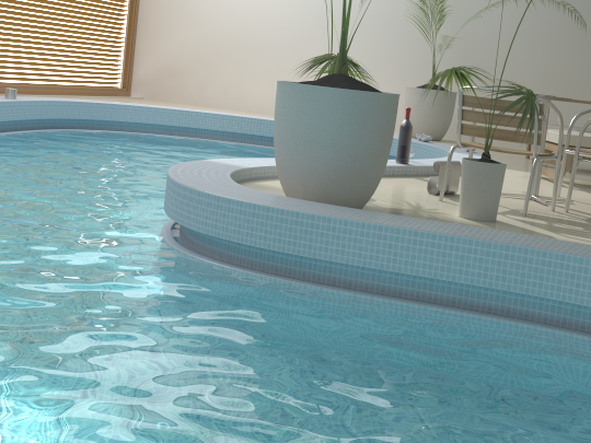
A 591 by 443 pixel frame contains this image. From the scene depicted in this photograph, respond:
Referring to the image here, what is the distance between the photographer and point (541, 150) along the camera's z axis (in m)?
6.62

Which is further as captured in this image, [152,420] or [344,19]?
[344,19]

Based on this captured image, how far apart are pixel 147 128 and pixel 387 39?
3811 millimetres

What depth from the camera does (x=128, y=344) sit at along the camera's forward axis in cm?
331

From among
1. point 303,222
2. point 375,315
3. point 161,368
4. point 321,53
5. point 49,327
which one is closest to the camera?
point 161,368

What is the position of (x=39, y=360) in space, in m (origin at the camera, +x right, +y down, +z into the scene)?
(-0.79, 0.42, 3.04)

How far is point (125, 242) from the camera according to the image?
501cm

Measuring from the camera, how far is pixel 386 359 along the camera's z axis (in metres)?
3.45

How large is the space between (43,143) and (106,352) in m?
6.44

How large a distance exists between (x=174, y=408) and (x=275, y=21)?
11697 mm

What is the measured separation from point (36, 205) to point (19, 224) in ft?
2.23

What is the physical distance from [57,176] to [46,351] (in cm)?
418

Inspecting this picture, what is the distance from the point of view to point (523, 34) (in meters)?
12.8

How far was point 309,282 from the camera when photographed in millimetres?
4495

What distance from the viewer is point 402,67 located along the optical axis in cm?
1339

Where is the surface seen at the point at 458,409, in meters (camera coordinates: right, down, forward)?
(0.50, 0.57, 3.01)

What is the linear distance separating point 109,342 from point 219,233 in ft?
4.72

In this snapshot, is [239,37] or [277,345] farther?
[239,37]

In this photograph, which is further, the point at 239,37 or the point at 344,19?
the point at 239,37

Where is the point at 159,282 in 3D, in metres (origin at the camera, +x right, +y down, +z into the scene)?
(-0.59, 0.26, 4.22)

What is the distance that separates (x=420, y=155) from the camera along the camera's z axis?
10328 millimetres

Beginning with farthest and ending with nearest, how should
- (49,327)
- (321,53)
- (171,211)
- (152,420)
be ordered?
(321,53) > (171,211) > (49,327) > (152,420)

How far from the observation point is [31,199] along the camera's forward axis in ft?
19.7
